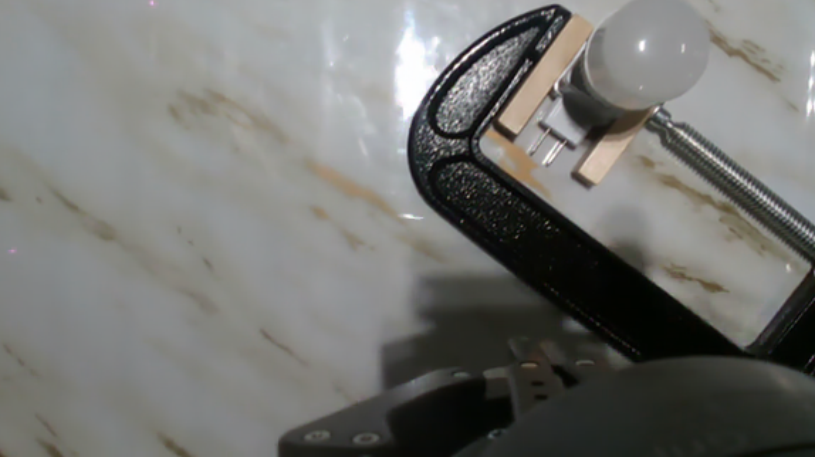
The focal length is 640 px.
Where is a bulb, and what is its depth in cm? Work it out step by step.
Location: (646, 54)
Edge pixels: (618, 11), (674, 96)
Size in the image = sqrt((674 - 618)**2 + (96 - 11)**2) = 102 px
Real size ~ 4.6 cm
Depth = focal length * real size / size in the image = 640 * 4.6 / 102 = 28.9 cm
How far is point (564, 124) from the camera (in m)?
0.385
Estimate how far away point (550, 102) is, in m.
0.396
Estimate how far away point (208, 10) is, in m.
0.394
